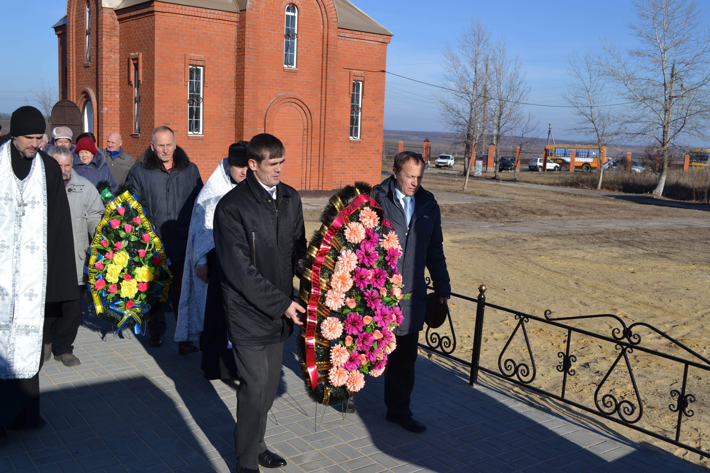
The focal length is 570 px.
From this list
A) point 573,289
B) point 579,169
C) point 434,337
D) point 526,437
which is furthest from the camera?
point 579,169

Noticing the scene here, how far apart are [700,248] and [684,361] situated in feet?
42.6

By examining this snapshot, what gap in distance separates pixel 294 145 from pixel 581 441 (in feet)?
59.2

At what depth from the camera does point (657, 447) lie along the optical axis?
4.75 metres

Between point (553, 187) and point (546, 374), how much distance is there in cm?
3232

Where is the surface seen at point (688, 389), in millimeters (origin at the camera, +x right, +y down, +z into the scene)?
(3681, 1686, 6301)

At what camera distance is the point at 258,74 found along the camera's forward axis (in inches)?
773

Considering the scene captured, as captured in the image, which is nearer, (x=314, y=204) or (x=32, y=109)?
(x=32, y=109)

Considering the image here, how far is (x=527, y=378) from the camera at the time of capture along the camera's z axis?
20.6 feet

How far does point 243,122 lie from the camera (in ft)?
64.0

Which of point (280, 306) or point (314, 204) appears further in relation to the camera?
point (314, 204)

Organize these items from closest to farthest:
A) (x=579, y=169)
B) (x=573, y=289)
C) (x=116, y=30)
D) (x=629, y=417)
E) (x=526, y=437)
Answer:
(x=526, y=437), (x=629, y=417), (x=573, y=289), (x=116, y=30), (x=579, y=169)

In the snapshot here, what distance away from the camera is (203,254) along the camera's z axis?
16.2ft

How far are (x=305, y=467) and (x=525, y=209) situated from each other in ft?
66.8

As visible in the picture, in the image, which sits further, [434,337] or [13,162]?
[434,337]

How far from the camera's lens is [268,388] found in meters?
3.57

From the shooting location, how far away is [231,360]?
498cm

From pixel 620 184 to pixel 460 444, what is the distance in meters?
35.0

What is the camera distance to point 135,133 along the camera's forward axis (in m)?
19.6

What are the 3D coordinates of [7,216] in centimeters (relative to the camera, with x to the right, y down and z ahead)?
(-237, -14, 389)

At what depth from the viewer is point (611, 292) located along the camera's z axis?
10.4m

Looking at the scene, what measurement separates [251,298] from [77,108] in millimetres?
16390

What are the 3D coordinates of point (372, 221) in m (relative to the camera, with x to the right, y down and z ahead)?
(0.12, -0.10, 4.00)
